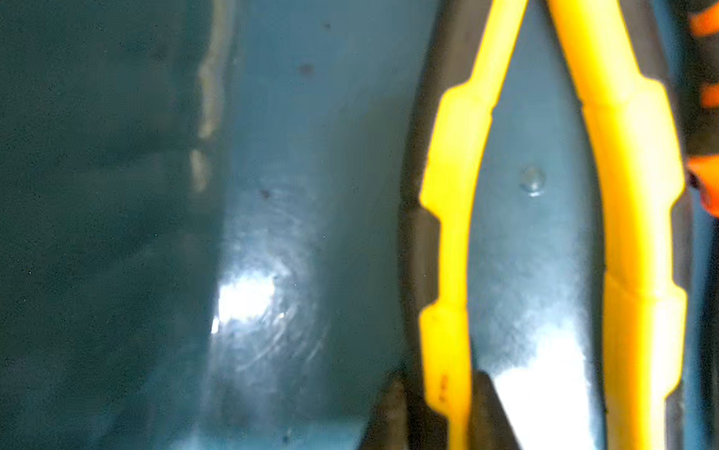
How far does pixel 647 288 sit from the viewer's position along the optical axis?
74mm

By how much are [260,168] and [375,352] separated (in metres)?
0.045

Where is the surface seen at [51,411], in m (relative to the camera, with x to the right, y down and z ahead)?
(-0.046, 0.026, 0.079)

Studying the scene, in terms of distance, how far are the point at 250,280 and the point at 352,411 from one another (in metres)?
0.036

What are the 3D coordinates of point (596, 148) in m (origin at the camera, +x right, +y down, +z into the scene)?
(0.047, -0.014, 0.076)

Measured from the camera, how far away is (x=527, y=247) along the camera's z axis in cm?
8.7

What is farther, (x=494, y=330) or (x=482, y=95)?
(x=494, y=330)

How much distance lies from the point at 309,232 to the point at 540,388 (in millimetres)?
61

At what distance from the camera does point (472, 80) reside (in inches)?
2.66

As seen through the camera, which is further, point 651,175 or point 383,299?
point 383,299

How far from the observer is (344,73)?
0.264ft

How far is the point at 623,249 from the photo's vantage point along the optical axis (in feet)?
0.251

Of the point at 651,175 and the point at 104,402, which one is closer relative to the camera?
the point at 651,175

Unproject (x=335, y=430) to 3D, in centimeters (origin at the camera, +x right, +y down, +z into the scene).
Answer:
(-0.4, 4.2, 10.5)

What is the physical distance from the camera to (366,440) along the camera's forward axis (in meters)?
0.082

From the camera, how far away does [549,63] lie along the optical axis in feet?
0.248

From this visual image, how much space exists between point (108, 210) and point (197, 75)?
0.027 metres

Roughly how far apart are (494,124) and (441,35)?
22mm

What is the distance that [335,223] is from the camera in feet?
0.296

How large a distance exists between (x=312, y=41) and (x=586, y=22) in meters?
0.050

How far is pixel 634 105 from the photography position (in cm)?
6.5
